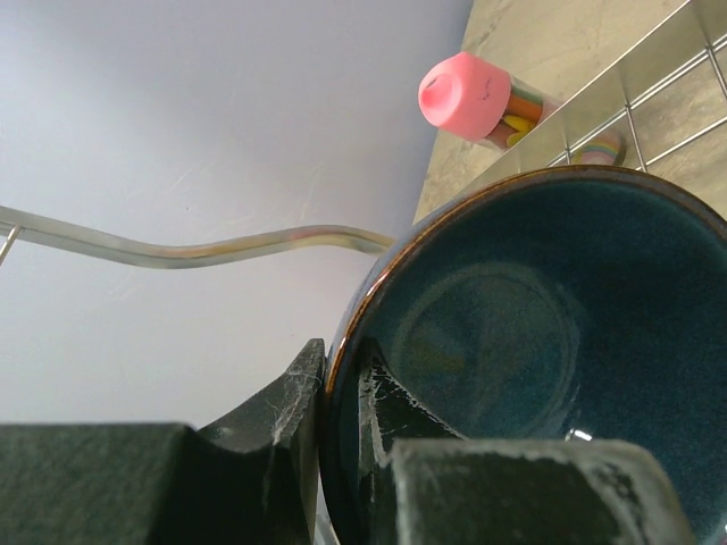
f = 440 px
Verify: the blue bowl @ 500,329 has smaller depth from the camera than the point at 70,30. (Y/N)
Y
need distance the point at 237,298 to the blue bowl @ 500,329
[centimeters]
39.7
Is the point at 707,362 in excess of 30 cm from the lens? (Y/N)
N
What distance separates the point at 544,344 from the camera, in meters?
0.182
